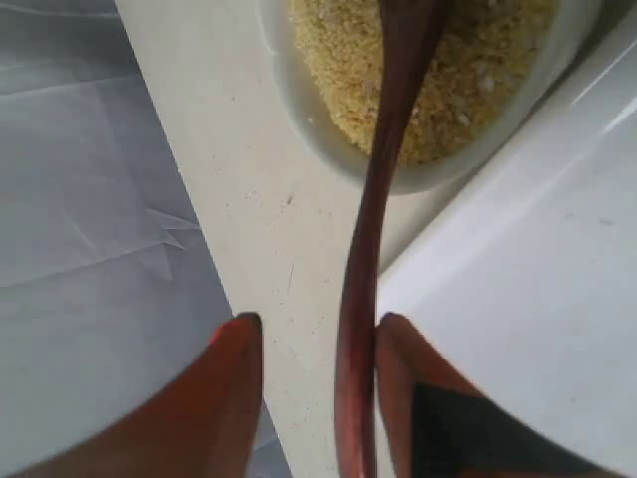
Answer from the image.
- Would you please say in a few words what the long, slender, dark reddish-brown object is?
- A wooden spoon
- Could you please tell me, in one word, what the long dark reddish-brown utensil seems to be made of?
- Wood
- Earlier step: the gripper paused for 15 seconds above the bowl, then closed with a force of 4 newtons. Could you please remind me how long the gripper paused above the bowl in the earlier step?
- 15 seconds
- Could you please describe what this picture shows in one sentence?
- A dark wooden spoon rests in a pale bowl of yellowish grains, with its handle extending between two blurry reddish gripper fingers at the bottom of the view.
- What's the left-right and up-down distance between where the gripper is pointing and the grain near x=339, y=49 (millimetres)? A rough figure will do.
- 6 mm right and 67 mm up to line up with the grain near x=339, y=49.
